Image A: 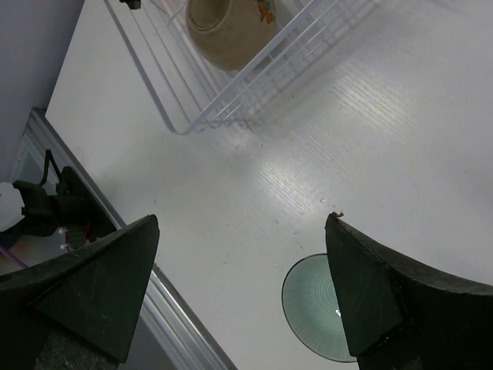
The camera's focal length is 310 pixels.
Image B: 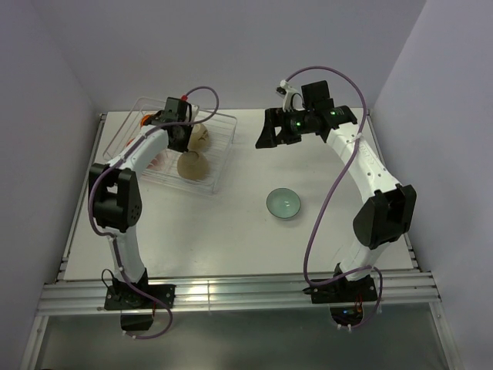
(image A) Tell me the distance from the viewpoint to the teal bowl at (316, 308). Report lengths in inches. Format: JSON {"estimate_in": 14.2}
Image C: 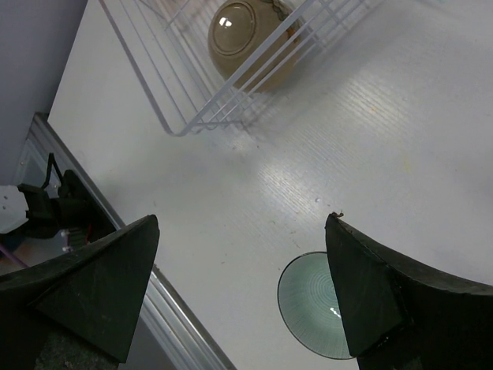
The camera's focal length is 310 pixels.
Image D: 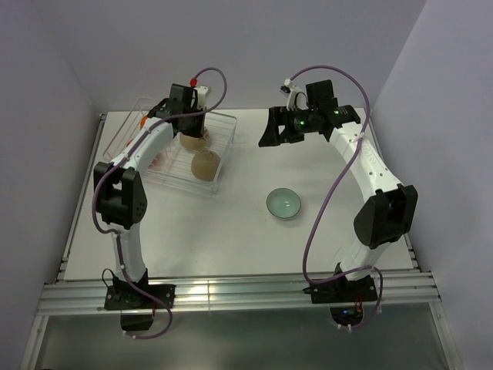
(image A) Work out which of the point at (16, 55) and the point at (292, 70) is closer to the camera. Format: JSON {"estimate": "point at (292, 70)"}
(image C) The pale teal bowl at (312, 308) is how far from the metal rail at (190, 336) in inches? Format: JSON {"estimate_in": 9.4}
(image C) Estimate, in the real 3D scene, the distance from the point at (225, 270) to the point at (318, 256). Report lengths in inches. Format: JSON {"estimate_in": 7.0}
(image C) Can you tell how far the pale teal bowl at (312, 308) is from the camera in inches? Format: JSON {"estimate_in": 14.3}
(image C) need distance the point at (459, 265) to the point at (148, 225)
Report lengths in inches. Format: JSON {"estimate_in": 12.3}
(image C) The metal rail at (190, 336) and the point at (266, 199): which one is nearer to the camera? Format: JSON {"estimate": "point at (266, 199)"}
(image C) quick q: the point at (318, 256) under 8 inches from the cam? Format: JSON {"estimate": false}
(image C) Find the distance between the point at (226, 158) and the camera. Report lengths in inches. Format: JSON {"estimate_in": 17.8}
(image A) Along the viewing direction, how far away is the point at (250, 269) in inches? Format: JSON {"estimate_in": 17.2}
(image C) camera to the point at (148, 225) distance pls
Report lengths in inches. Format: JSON {"estimate_in": 5.3}
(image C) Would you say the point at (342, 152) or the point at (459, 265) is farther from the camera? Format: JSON {"estimate": "point at (342, 152)"}
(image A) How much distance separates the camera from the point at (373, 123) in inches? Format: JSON {"estimate_in": 13.4}
